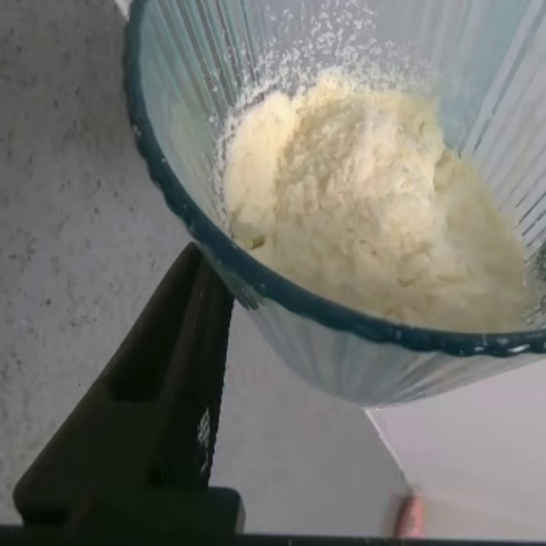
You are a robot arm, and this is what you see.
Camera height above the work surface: 23.7 centimetres
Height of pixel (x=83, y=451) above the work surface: 18.1 centimetres
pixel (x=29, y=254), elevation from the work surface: 0.0 centimetres
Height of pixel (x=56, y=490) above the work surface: 18.2 centimetres
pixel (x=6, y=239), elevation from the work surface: 0.0 centimetres
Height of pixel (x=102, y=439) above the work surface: 18.2 centimetres
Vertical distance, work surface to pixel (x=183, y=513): 20.0 centimetres
